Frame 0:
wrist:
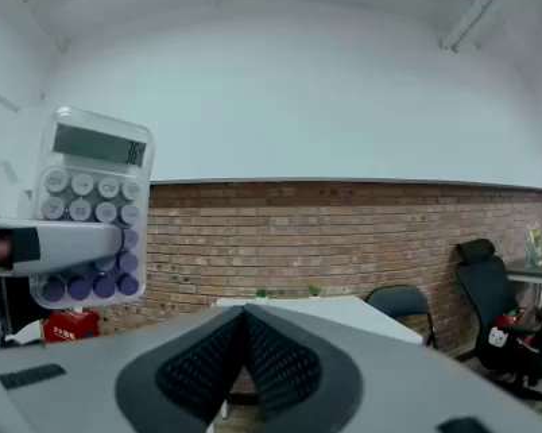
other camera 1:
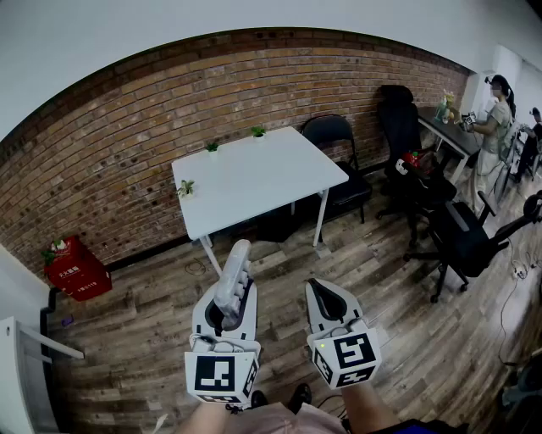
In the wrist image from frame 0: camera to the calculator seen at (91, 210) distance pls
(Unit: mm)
The camera is 102mm from the calculator seen at (91, 210).
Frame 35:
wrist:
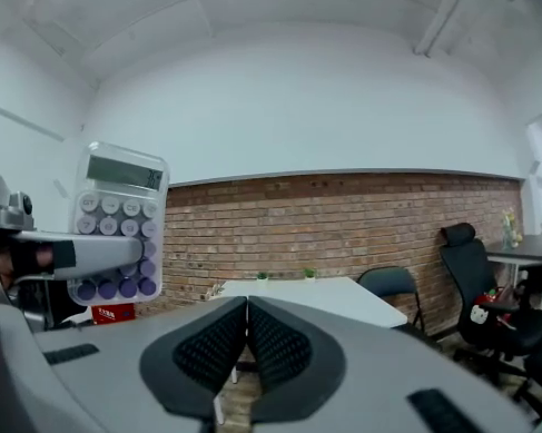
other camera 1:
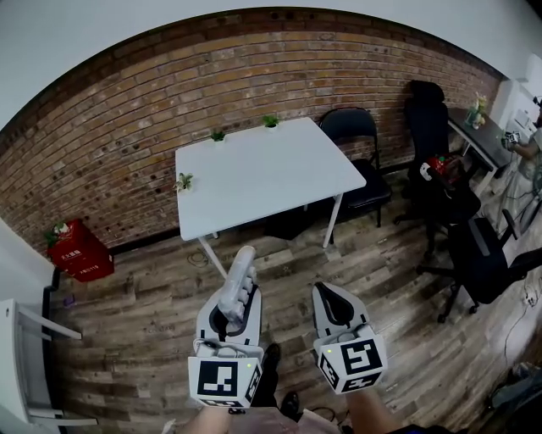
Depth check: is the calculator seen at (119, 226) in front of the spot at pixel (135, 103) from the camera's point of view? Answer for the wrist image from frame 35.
yes
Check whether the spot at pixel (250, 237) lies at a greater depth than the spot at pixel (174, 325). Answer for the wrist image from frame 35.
yes
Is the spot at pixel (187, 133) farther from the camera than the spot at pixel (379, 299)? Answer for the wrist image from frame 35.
yes
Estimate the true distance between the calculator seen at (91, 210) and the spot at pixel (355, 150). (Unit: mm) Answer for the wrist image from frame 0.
Around 1200mm.
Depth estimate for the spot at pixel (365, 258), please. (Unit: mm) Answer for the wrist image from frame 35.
The spot at pixel (365, 258) sits about 1040mm away.
